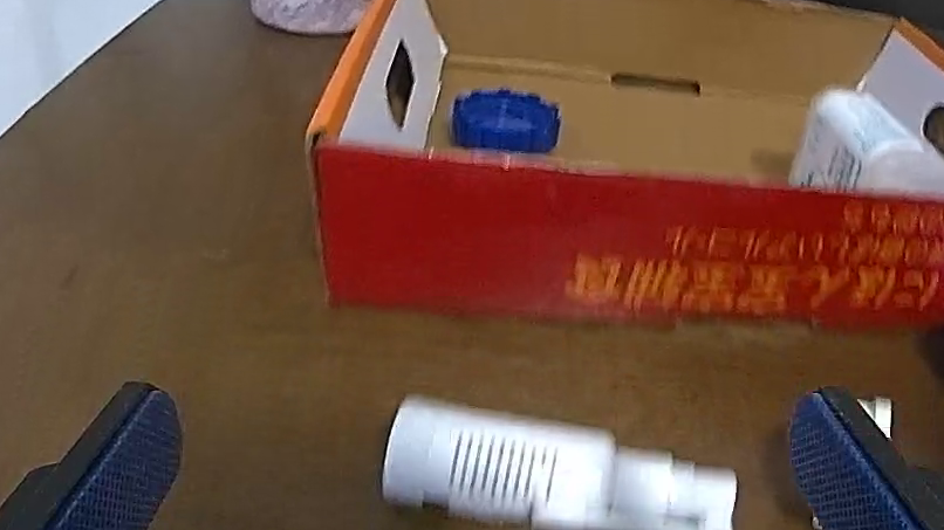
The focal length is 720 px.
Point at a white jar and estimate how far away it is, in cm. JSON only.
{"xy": [857, 144], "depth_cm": 27.3}
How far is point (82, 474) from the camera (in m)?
0.075
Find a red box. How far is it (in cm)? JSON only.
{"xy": [676, 255], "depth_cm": 23.8}
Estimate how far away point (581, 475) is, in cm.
17.5
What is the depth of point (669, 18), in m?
0.423
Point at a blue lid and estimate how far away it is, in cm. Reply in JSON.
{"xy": [506, 117], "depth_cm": 34.9}
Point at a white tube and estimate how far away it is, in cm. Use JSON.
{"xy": [553, 472], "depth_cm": 17.6}
